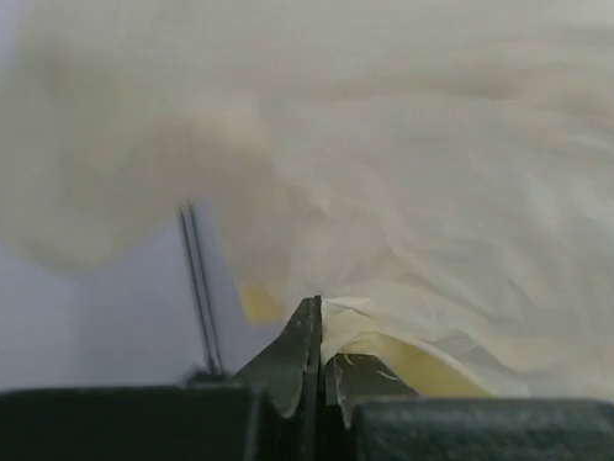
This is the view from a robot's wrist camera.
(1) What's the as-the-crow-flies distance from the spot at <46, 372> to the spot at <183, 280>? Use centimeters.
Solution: About 34.6 centimeters apart.
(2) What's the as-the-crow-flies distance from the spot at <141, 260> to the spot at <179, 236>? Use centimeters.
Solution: About 11.8 centimeters apart.
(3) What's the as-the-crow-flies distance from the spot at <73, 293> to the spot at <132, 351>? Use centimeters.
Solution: About 20.0 centimeters apart.
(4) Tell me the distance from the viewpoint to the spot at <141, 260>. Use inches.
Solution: Depth: 36.8 inches.
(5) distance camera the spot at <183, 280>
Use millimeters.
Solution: I'd say 1060 millimeters.
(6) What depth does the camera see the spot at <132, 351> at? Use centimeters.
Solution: It's roughly 94.0 centimeters from the lens.
